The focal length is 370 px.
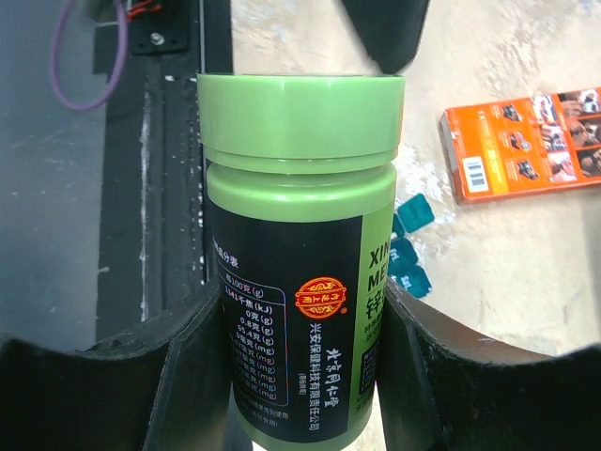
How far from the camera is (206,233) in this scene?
393 mm

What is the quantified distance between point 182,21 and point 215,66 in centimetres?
7.1

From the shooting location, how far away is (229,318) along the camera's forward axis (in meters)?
0.103

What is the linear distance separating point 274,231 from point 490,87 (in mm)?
423

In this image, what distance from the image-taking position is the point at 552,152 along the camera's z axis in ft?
1.191

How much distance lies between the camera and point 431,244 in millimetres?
375

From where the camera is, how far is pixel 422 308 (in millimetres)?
100

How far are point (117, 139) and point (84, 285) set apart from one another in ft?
0.537

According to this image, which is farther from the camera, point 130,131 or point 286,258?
point 130,131

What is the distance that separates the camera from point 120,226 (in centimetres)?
39.0

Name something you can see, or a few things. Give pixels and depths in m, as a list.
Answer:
- small green bottle (299, 262): 0.082 m

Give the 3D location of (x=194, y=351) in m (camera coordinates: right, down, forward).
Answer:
(-0.026, 0.028, 0.086)

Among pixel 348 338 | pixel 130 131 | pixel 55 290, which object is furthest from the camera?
pixel 130 131

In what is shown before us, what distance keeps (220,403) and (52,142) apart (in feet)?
1.424

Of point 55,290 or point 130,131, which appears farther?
point 130,131

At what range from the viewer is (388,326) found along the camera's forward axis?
109mm

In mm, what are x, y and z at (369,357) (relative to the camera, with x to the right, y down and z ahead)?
(18, 37, 107)

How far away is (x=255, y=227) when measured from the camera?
0.263 feet
